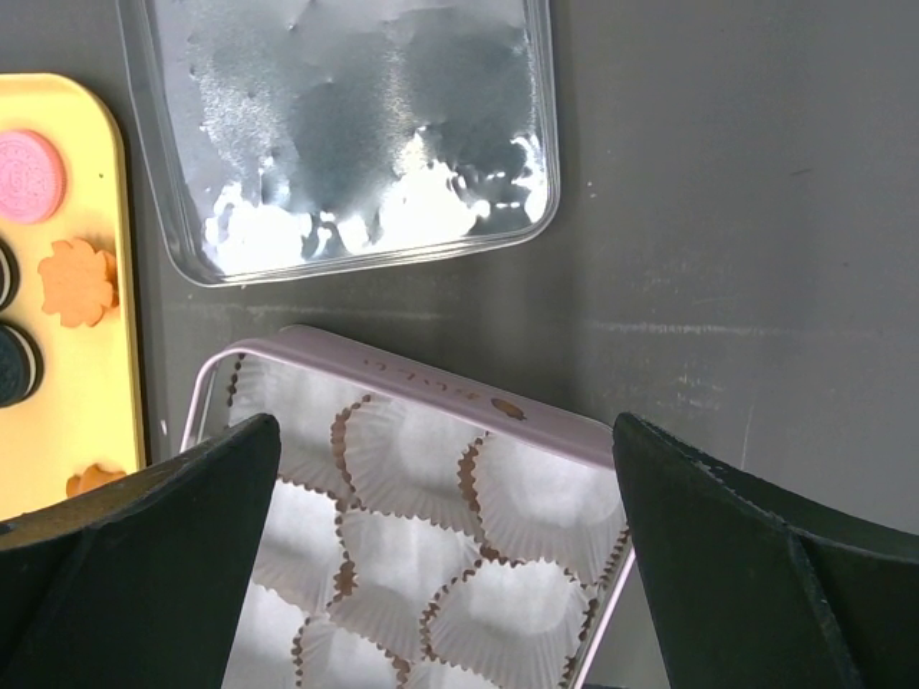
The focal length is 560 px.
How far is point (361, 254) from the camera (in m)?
0.26
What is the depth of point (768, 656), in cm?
7.8
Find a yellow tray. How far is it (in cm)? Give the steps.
Pixel: (81, 419)
Endpoints: (72, 82), (72, 474)
Size in pixels = 474 − 82 = 392 px
Real size ≈ 20.0 cm
Distance from the camera = focal length × real size / size in pixels = 560 × 20.0 / 392 = 28.6 cm
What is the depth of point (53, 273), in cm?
27.1
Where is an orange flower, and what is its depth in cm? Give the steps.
Pixel: (78, 276)
Endpoints: (76, 240), (80, 325)
Size in pixels = √((80 − 76)² + (325 − 240)²) = 85 px
Real size ≈ 4.1 cm
Distance from the camera = focal length × real size / size in pixels = 560 × 4.1 / 85 = 27.0 cm
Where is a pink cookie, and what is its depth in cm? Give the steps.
Pixel: (30, 161)
Endpoints: (32, 132), (32, 223)
Size in pixels = 223 − 132 = 91 px
Real size ≈ 4.3 cm
Distance from the camera = focal length × real size / size in pixels = 560 × 4.3 / 91 = 26.5 cm
